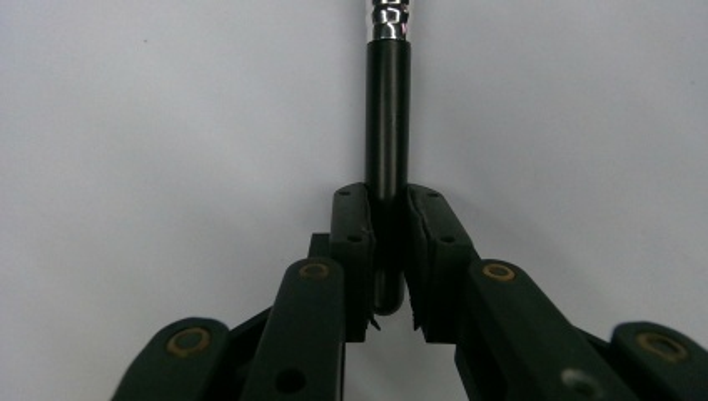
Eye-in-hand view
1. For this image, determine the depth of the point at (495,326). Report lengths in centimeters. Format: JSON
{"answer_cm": 5.7}
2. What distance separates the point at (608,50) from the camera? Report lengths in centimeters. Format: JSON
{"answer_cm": 10.4}
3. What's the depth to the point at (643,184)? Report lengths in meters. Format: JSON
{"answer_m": 0.108}
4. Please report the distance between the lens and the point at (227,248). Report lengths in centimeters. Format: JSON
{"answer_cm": 11.1}
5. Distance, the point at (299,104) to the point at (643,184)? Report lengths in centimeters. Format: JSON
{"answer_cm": 10.5}
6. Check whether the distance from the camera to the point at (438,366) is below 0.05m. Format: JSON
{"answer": false}
